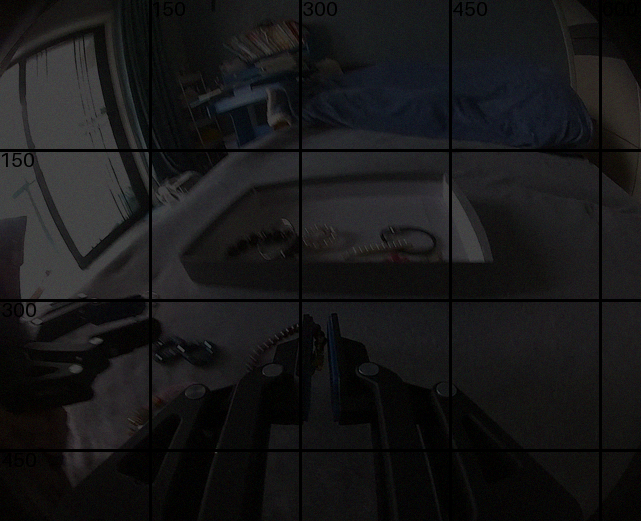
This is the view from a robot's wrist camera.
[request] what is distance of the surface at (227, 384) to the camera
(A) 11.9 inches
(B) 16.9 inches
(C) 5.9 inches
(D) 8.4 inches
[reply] (C) 5.9 inches
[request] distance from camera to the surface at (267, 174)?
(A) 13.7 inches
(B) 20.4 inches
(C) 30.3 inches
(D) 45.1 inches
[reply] (B) 20.4 inches
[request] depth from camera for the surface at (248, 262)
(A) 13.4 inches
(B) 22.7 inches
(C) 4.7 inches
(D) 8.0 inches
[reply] (D) 8.0 inches
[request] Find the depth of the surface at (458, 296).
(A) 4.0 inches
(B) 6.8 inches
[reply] (B) 6.8 inches
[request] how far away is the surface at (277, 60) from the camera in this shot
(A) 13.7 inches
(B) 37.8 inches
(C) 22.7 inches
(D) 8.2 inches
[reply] (B) 37.8 inches
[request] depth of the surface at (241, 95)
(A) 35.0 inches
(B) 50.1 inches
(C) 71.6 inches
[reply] (B) 50.1 inches
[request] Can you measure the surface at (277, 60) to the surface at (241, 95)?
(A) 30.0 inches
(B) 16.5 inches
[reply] (B) 16.5 inches
